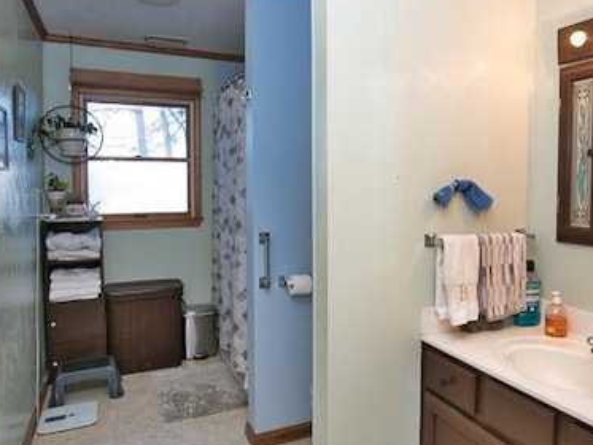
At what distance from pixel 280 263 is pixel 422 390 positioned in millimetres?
1037

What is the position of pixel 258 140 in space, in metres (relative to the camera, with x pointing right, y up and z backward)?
(-0.20, 0.45, -2.51)

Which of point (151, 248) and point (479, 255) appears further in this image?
point (151, 248)

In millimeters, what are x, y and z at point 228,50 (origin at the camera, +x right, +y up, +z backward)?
(-568, 1471, -3925)

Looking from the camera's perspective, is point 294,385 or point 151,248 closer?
point 294,385

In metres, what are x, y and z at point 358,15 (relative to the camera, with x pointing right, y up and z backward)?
(0.23, 0.75, -1.63)

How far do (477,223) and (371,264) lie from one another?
52 centimetres

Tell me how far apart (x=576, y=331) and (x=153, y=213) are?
130 inches

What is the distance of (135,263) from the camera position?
4.06 m

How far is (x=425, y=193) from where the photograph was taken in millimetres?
1791

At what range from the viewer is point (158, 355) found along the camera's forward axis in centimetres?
379

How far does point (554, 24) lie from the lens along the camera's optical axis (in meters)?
1.81

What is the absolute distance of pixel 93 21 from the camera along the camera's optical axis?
332 centimetres

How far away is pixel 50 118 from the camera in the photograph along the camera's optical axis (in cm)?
374

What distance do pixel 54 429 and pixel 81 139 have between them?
6.54 ft

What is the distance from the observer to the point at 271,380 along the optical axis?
8.66 feet

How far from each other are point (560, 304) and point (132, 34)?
3419mm

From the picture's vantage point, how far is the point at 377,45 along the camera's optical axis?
1.66 meters

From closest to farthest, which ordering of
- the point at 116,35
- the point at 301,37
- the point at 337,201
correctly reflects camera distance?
the point at 337,201
the point at 301,37
the point at 116,35

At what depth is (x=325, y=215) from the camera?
1.70m

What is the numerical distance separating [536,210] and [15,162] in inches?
104

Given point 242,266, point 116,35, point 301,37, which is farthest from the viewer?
point 116,35

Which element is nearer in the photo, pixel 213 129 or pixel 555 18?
pixel 555 18
